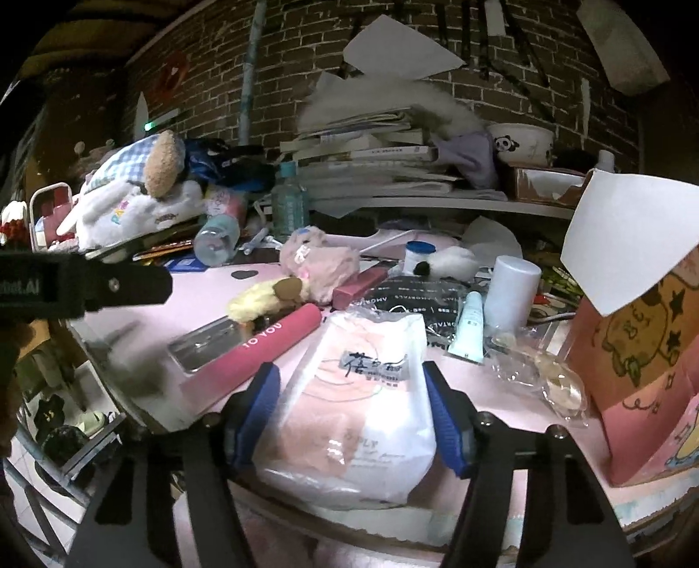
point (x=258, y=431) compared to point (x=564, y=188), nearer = Point (x=258, y=431)
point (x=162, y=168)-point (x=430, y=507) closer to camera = Point (x=430, y=507)
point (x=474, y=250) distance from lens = 31.0 cm
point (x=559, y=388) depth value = 10.7 cm
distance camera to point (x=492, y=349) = 16.1 cm
